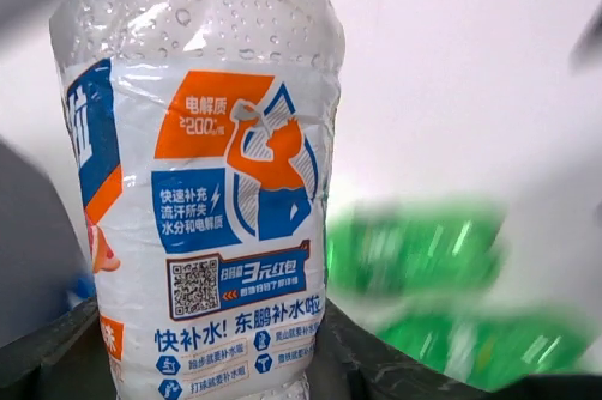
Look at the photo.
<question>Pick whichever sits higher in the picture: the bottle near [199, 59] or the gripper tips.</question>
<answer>the bottle near [199, 59]</answer>
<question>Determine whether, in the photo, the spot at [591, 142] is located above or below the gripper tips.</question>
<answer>above</answer>
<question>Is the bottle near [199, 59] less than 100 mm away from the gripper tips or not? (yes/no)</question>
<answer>yes</answer>
